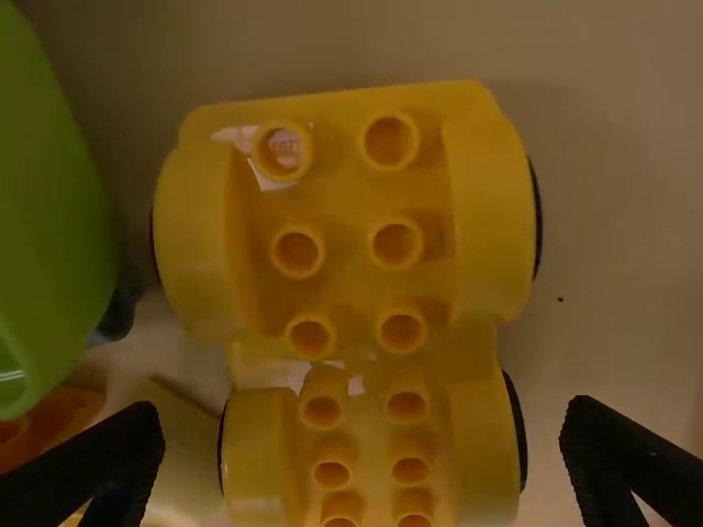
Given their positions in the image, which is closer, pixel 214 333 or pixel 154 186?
pixel 214 333

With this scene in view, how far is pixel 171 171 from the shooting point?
67 millimetres

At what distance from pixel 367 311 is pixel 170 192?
0.038m

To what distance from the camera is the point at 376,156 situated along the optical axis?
6.9cm

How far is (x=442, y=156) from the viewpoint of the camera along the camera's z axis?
6.9cm

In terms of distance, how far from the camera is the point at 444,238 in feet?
0.232

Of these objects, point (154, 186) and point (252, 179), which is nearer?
point (252, 179)

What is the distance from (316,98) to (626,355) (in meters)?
0.092

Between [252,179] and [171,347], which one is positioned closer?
[252,179]

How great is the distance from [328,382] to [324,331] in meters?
0.012

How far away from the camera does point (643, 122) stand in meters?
0.084

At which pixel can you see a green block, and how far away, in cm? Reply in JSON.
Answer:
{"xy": [49, 232], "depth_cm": 5.9}

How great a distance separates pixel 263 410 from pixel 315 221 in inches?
1.56

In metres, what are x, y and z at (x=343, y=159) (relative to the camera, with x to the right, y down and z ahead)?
(-0.003, -0.018, 0.070)

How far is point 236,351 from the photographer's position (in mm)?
82

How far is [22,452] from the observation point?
93 millimetres

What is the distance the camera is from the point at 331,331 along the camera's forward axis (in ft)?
0.248

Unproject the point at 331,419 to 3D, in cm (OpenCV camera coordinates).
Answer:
(-0.6, 3.0, 8.4)
